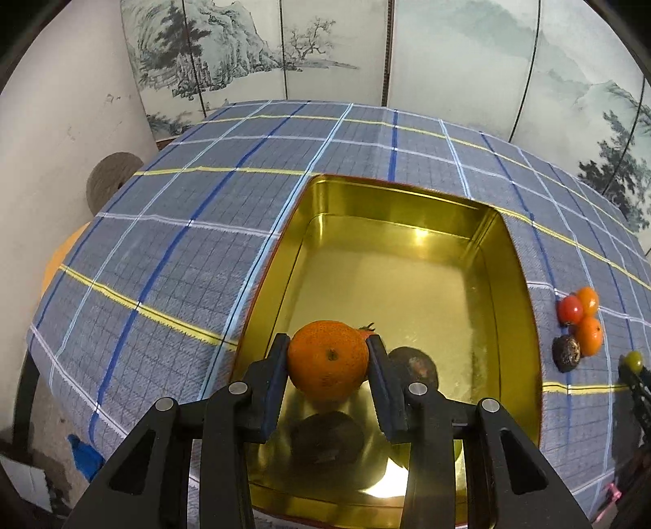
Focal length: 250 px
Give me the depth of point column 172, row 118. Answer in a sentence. From the lens, point column 172, row 118 is about 41.5 in away.
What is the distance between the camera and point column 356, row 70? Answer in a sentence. The camera is separated from point column 356, row 70 by 25.9 in.
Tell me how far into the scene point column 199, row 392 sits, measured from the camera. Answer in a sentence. The distance between the lens and point column 199, row 392 is 5.7 in.
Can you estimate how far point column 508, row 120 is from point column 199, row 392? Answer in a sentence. The vector from point column 199, row 392 to point column 508, row 120 has a length of 41.7 in.
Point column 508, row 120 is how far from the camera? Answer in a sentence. From the viewpoint of this photo, point column 508, row 120 is 22.7 in away.
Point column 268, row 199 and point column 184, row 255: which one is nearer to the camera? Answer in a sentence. Measured from the camera, the closer of point column 268, row 199 and point column 184, row 255 is point column 184, row 255.
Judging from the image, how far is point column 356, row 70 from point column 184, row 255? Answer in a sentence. A string stretched from point column 356, row 70 to point column 184, row 255 would measure 34.1 in.
